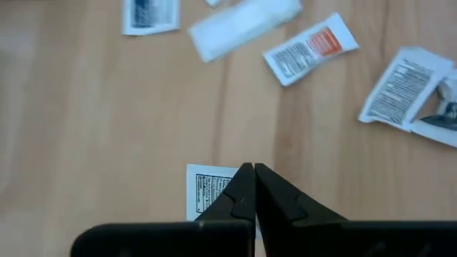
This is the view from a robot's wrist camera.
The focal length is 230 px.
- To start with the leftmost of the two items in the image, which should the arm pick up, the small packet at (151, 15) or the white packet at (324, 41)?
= the small packet
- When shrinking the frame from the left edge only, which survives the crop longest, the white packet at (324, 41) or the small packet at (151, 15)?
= the white packet
